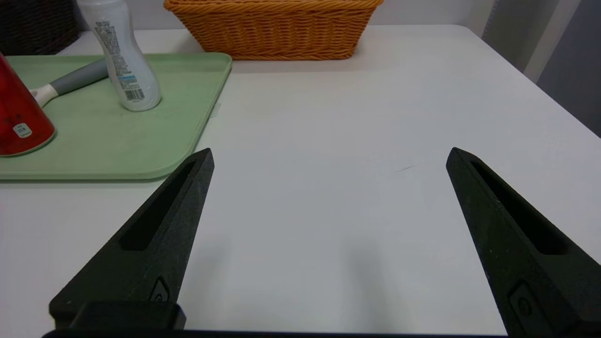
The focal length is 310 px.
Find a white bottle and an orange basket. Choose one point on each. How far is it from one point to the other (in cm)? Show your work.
White bottle: at (107, 14), depth ≈ 28.5 cm
Orange basket: at (255, 29), depth ≈ 41.5 cm
Offset in the image plane ≈ 12.8 cm
Depth offset = 41.5 − 28.5 = 13.0 cm
Distance = √(offset in the image plane² + depth offset²) = √(12.8² + 13.0²) = 18.2 cm
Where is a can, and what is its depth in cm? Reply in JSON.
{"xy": [28, 130], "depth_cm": 28.9}
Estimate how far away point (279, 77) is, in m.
0.418
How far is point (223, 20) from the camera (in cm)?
40.4
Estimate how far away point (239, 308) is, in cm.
18.3
